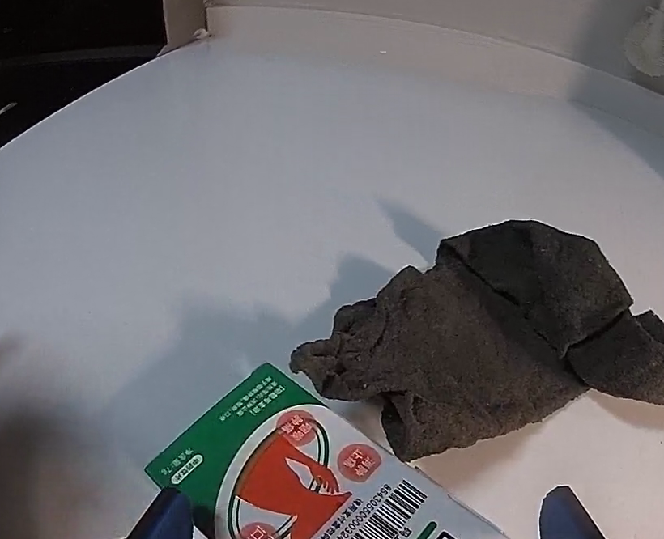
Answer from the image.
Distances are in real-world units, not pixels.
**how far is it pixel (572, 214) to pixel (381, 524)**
about 22.6 centimeters

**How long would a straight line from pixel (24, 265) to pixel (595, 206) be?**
about 33.3 centimeters

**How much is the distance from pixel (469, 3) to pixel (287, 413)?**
about 43.7 centimeters

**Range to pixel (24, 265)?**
about 23.6 centimeters

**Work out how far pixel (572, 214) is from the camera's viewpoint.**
about 26.9 centimeters

